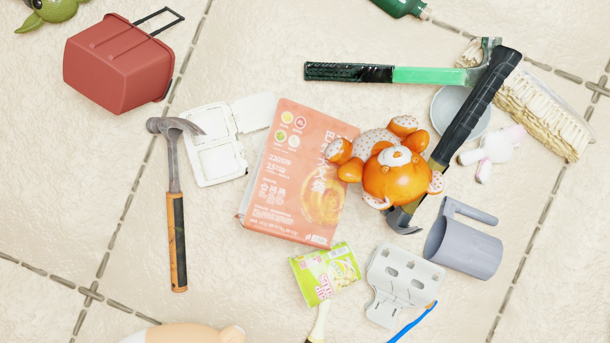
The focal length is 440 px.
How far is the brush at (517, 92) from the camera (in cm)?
74.3
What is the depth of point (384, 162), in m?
0.635
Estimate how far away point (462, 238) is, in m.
0.719
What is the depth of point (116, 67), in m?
0.699
